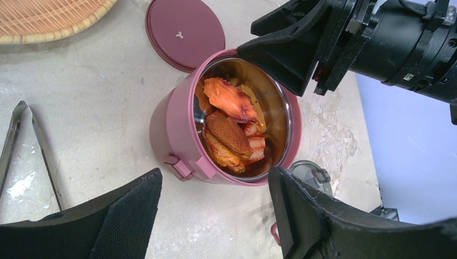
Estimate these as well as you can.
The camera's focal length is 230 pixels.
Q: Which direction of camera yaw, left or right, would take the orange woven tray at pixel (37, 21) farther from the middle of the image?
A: right
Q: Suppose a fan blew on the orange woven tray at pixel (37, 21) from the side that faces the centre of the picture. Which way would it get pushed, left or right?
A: left
